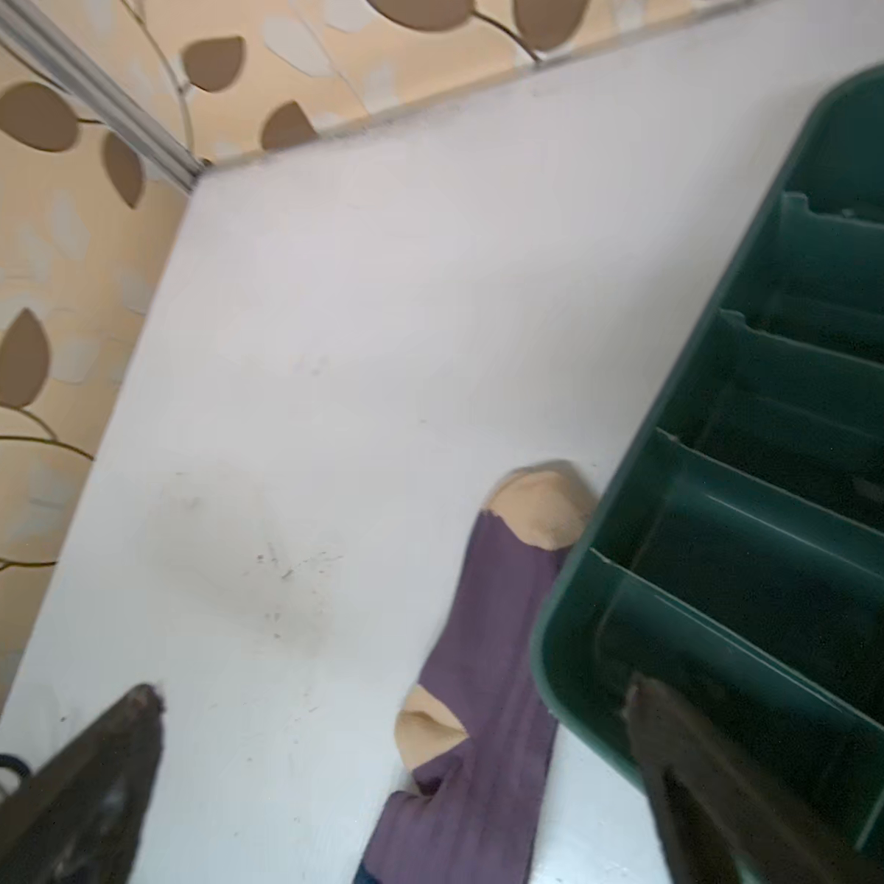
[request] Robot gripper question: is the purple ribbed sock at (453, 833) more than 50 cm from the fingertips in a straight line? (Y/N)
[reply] N
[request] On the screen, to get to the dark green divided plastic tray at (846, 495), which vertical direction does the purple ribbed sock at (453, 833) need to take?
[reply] Up
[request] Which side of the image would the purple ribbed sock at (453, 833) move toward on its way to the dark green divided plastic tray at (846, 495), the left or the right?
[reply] Right
